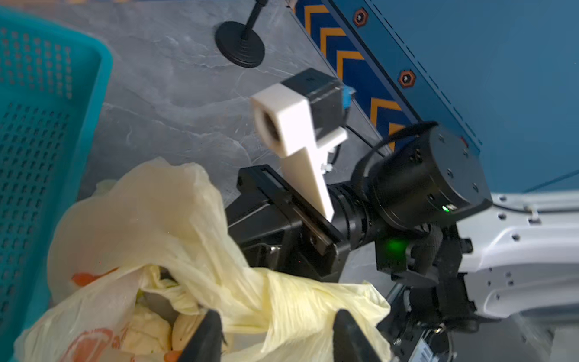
1. Which is nearer to the camera, would you say: point [137, 105] or point [330, 108]?
Point [330, 108]
2. Estimate the distance between the camera and point [489, 353].
0.668 m
3. closer to camera: point [361, 219] or point [524, 336]?
Point [361, 219]
4. What's the camera's distance to point [363, 175]?
0.247 m
5. From the camera, how far is point [215, 286]?
0.150 m
6. Distance of point [330, 108] relative to point [137, 105]?
0.410 m
7. Estimate how far point [361, 219] lies from point [363, 175] in the physical scene.
0.035 m
